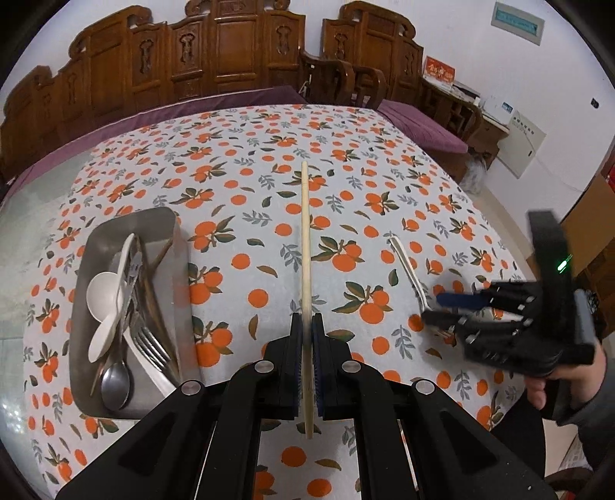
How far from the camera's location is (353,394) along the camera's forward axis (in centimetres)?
6.9

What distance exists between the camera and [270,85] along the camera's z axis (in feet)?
3.120

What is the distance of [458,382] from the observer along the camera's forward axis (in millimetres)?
200

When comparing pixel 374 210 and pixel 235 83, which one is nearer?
pixel 374 210

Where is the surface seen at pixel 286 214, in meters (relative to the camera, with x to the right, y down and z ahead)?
(-0.027, -0.062, 0.304)

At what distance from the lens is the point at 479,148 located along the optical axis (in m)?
1.126

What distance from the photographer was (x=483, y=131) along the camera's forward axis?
3.320 ft

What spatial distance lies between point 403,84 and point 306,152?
130.7cm

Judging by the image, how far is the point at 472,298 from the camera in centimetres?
20.0

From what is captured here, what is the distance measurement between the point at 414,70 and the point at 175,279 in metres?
1.708

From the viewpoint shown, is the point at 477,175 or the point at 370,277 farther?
the point at 477,175

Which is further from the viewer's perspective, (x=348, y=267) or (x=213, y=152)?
(x=213, y=152)

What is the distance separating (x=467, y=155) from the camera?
3.116 ft

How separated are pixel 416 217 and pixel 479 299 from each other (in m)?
0.184

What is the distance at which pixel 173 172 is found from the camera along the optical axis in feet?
1.095

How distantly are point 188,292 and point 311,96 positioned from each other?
1007mm

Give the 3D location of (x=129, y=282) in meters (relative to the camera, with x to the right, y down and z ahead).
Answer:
(-0.180, 0.021, 0.189)
